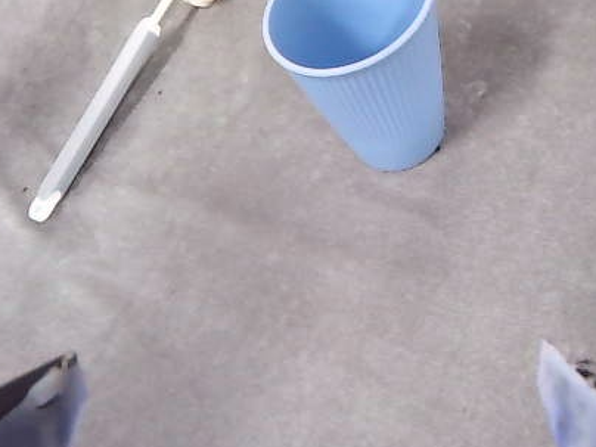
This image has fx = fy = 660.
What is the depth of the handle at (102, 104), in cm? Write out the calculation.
Physical size: about 16.8 cm
Edges: (33, 217), (154, 21)
Size in the image = sqrt((154 - 33)^2 + (217 - 21)^2) = 230 px
Distance = focal length * physical size / size in the image = 660 * 16.8 / 230 = 48.2 cm
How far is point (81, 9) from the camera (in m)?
0.55
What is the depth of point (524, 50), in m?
0.40
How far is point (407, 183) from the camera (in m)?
0.38
